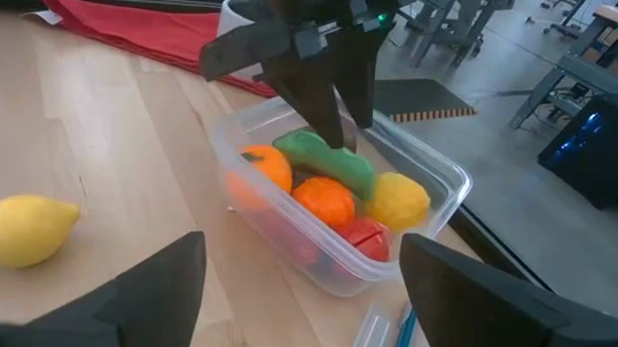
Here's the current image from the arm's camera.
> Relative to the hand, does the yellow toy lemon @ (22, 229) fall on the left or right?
Left.
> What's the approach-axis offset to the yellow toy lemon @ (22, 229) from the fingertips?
0.100 metres.
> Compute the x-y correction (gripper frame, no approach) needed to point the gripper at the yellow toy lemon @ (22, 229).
0.152 metres left and 0.042 metres down.
